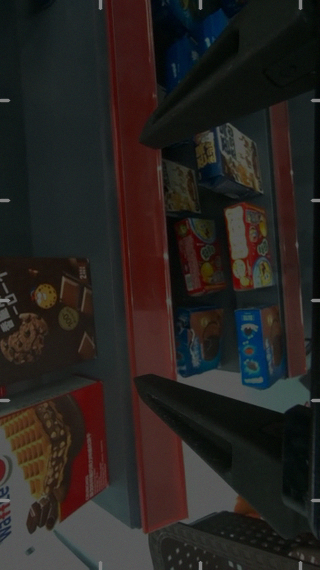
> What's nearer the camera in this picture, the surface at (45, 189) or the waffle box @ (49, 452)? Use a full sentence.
Comparing the surface at (45, 189) with the waffle box @ (49, 452), the nearer to the camera is the waffle box @ (49, 452).
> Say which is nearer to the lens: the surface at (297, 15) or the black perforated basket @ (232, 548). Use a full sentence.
Of the surface at (297, 15) and the black perforated basket @ (232, 548), the camera is closer to the surface at (297, 15).
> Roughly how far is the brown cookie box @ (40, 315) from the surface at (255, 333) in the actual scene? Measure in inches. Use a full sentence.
The straight-line distance between the brown cookie box @ (40, 315) and the surface at (255, 333) is 14.3 in.
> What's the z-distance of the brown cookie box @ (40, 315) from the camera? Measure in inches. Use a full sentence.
In camera coordinates, the brown cookie box @ (40, 315) has a depth of 8.4 in.
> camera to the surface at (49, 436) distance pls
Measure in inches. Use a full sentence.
The surface at (49, 436) lies at roughly 8.3 in from the camera.
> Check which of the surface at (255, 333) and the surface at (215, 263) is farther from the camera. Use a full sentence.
Comparing the surface at (215, 263) and the surface at (255, 333), the more distant object is the surface at (215, 263).
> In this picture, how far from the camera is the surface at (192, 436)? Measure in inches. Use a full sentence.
The camera sees the surface at (192, 436) at a depth of 3.6 in.
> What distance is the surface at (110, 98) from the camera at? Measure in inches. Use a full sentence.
The surface at (110, 98) is at a depth of 9.0 in.
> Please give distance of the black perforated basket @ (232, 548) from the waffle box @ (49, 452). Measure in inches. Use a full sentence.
The black perforated basket @ (232, 548) and the waffle box @ (49, 452) are 6.7 in apart.
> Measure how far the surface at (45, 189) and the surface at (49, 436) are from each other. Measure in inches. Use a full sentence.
Going straight from the surface at (45, 189) to the surface at (49, 436) covers 9.0 in.
